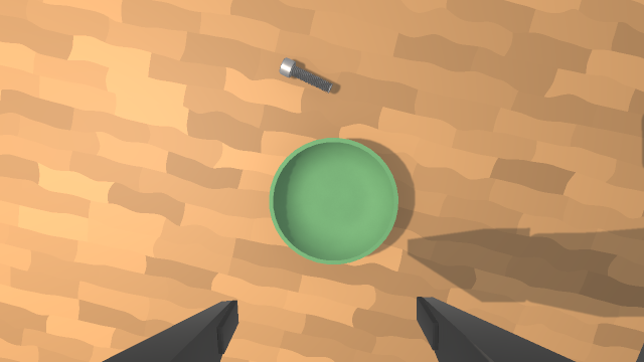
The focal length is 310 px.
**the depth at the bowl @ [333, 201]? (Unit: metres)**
0.238 m

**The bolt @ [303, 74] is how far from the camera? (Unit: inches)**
8.7 in

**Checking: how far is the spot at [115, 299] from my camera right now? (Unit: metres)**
0.260 m

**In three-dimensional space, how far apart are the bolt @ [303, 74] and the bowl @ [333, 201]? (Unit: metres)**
0.097 m

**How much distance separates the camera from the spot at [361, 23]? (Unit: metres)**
0.223 m

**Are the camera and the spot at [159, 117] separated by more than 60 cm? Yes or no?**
No

